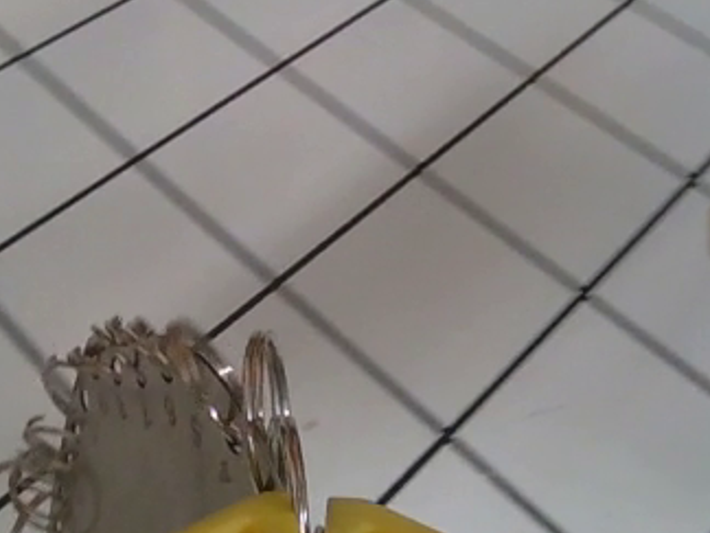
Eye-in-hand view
Camera distance of the surface at (x=540, y=501)? Reply in plain English. The distance from the camera to the surface at (x=540, y=501) is 34.8 cm.
Please estimate how far the surface at (x=660, y=209) lies from the surface at (x=75, y=69). Reply in plain English. A straight line from the surface at (x=660, y=209) to the surface at (x=75, y=69) would be 31.2 cm long.
Report the depth value at the surface at (x=660, y=209). Reply in plain English. The camera sees the surface at (x=660, y=209) at a depth of 44.0 cm.
What's farther from the viewpoint: the surface at (x=662, y=409) or the surface at (x=207, y=38)? Reply in plain English. Depth comparison of the surface at (x=662, y=409) and the surface at (x=207, y=38): the farther is the surface at (x=207, y=38).
Please determine how far apart the surface at (x=47, y=20) and the surface at (x=662, y=409) are. Reply in plain English. Taking depth into account, the surface at (x=47, y=20) and the surface at (x=662, y=409) are 37.4 cm apart.
Estimate the true distance between the surface at (x=621, y=112) and the surface at (x=540, y=501). Reply in plain English. A string stretched from the surface at (x=621, y=112) to the surface at (x=540, y=501) would measure 22.8 cm.
